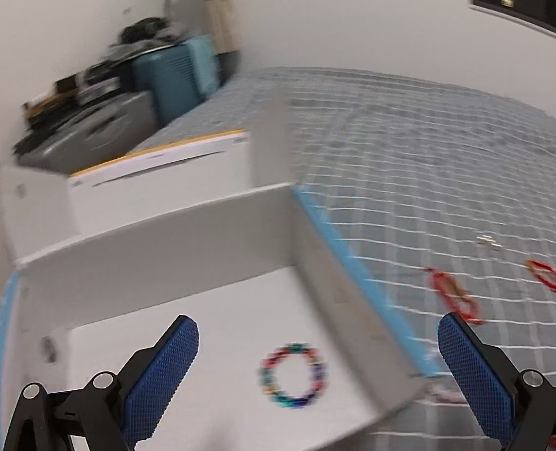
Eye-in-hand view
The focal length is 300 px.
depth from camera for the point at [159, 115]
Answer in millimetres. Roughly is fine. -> 922
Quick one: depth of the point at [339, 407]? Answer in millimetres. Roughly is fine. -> 236
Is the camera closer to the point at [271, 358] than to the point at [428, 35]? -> yes
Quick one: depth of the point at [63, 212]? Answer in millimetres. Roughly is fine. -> 407
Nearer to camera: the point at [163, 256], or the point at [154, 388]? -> point at [154, 388]
